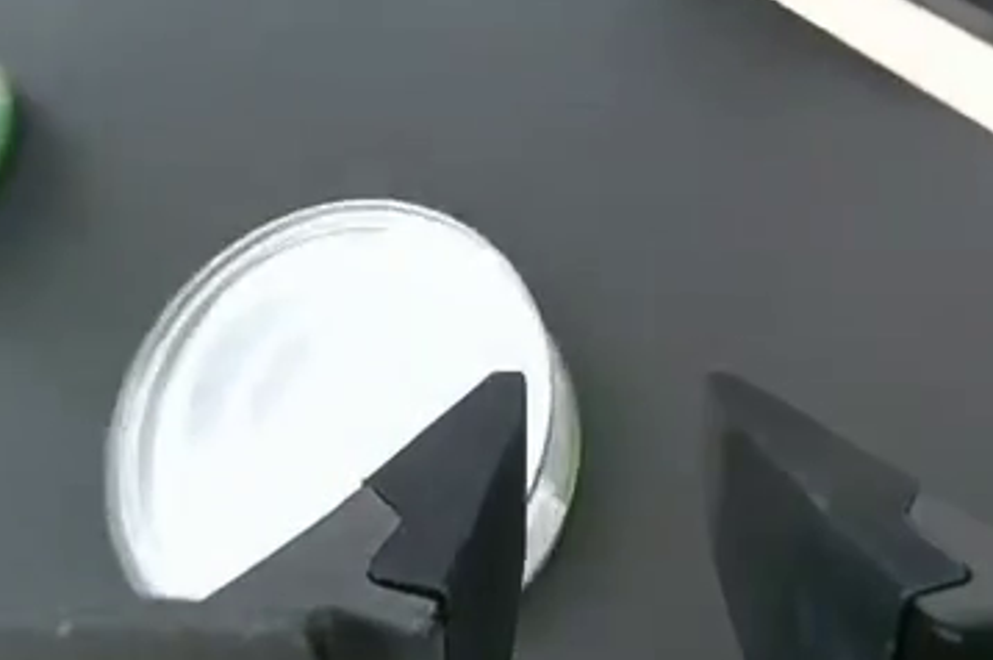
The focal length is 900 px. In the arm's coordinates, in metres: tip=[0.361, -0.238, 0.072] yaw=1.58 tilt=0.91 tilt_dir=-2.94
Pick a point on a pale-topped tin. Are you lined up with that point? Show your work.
Pale-topped tin: pixel (334, 428)
Going straight down, the gripper lands at: (673, 556)
Gap right in the image: about -0.055 m
Gap up in the image: about 0.019 m
Image right, in the arm's axes = (cos(yaw), sin(yaw)) = (cos(1.58), sin(1.58)) = (-0.009, 1.000)
Image up, in the arm's axes = (-sin(yaw), cos(yaw)) = (-1.000, -0.009)
Move = gap right * image right + gap up * image up = -0.055 * (-0.009, 1.000) + 0.019 * (-1.000, -0.009) = (-0.019, -0.055) m
New position = tip + move = (0.361, -0.238) + (-0.019, -0.055) = (0.342, -0.293) m
Distance to move = sqrt((-0.019)^2 + (-0.055)^2) = 0.058 m
Lined up (within 0.02 m)? 0.058 >= 0.02, so no
